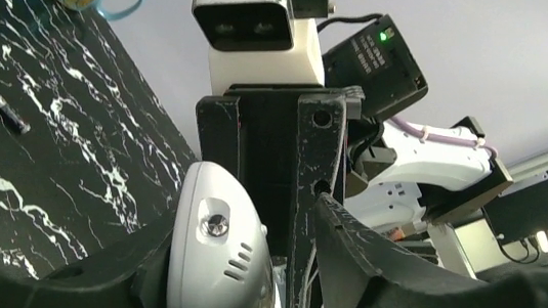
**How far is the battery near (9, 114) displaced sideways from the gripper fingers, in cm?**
left 25.6

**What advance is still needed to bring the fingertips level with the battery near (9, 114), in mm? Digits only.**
201

